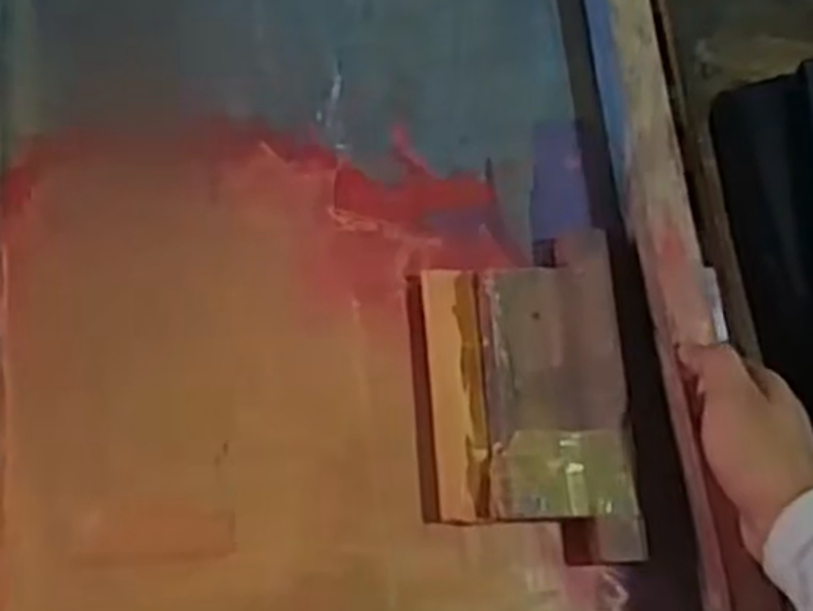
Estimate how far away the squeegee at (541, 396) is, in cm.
56.6
